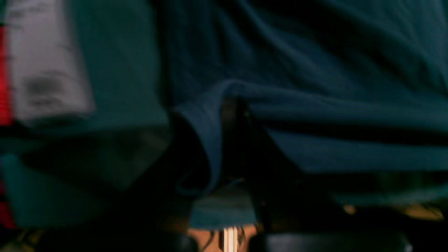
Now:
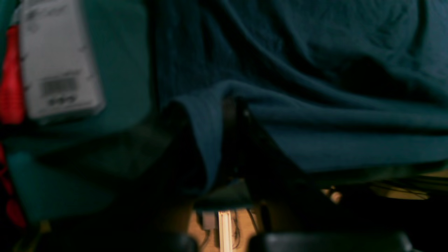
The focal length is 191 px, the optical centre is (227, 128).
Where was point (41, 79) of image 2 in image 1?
[25, 80]
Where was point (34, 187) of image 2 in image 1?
[18, 193]
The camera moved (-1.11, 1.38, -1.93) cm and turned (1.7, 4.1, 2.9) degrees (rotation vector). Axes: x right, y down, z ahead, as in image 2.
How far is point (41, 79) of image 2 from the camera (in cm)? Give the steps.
Match in image 1: (25, 80)
Lens distortion: too large to triangulate
Estimated depth ≈ 14.2 cm
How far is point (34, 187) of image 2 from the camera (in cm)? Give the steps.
Match in image 1: (18, 193)
Lens distortion: too large to triangulate
Estimated depth ≈ 13.8 cm
